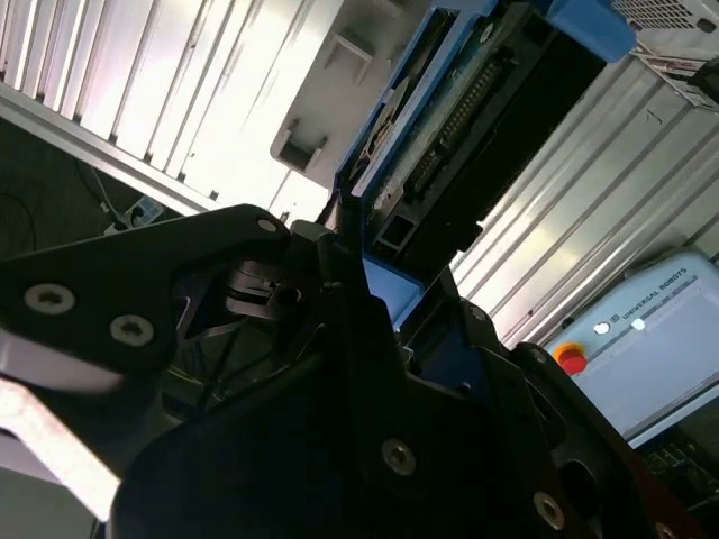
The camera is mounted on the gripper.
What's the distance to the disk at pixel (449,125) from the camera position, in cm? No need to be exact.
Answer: It's 12 cm away.
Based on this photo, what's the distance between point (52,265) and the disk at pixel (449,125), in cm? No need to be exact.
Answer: My estimate is 10 cm.
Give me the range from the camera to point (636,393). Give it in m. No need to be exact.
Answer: The depth is 0.56 m.
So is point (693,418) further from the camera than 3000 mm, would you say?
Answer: no
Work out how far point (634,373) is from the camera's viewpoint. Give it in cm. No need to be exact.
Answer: 55 cm from the camera.
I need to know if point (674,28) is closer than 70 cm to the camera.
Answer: yes
